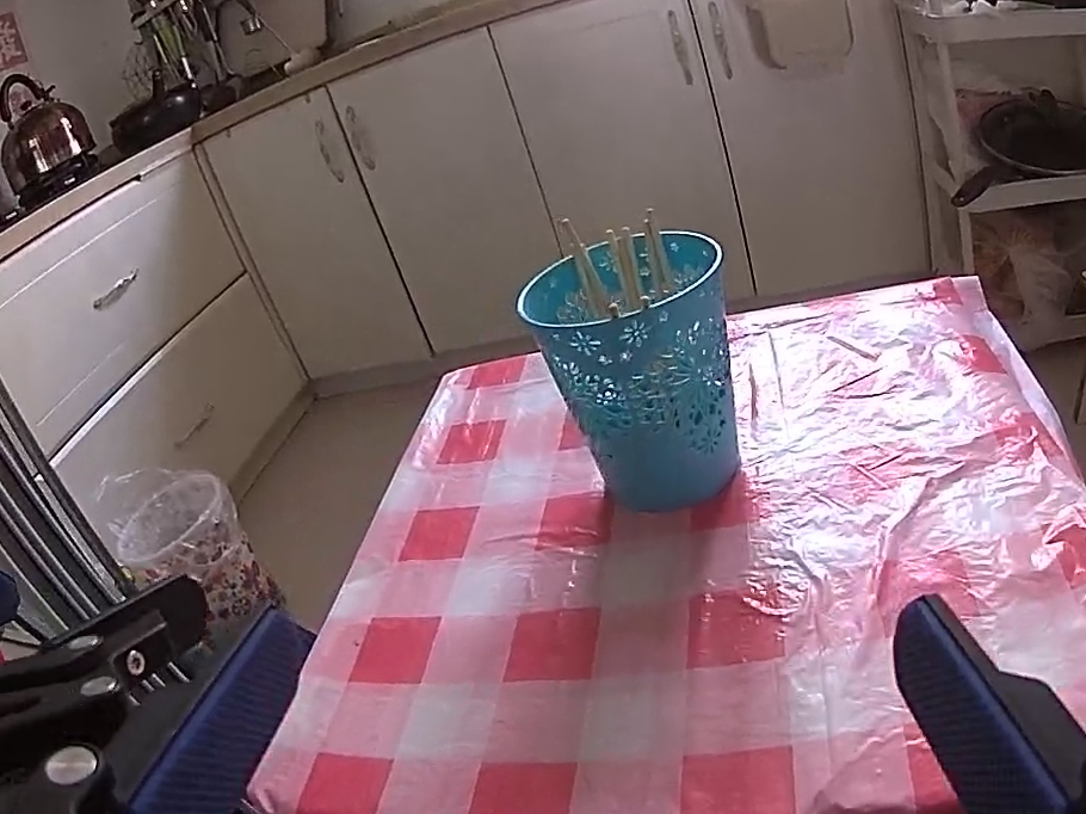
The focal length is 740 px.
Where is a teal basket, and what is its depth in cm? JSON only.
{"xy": [647, 377], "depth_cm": 42.4}
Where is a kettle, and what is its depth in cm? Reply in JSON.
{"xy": [50, 152], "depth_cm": 121.8}
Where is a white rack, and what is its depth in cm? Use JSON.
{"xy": [932, 32], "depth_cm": 90.7}
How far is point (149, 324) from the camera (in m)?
1.269
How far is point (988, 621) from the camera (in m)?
0.336
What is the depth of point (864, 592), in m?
0.388
